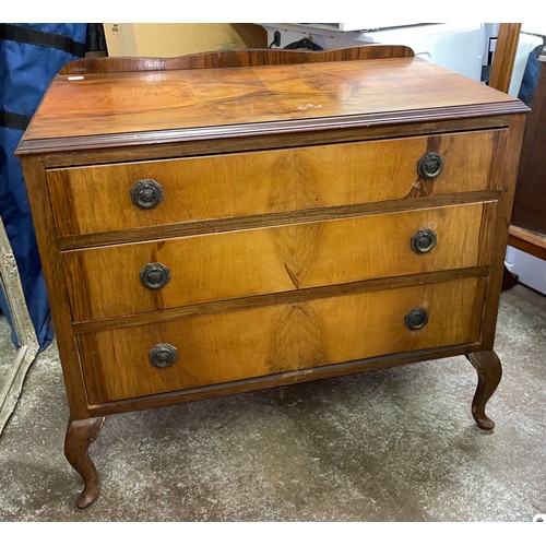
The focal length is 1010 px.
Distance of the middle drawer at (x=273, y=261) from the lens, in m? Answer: 1.899 m or so.
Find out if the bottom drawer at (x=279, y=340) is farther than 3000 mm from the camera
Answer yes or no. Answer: no
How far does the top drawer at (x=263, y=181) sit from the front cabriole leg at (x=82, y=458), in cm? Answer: Just about 66.7 cm.
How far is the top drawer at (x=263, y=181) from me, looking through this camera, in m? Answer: Somewhere near 1.823 m.
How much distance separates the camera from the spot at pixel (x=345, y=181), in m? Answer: 1.857 m, roughly.
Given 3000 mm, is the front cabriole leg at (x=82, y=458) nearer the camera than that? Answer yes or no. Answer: yes
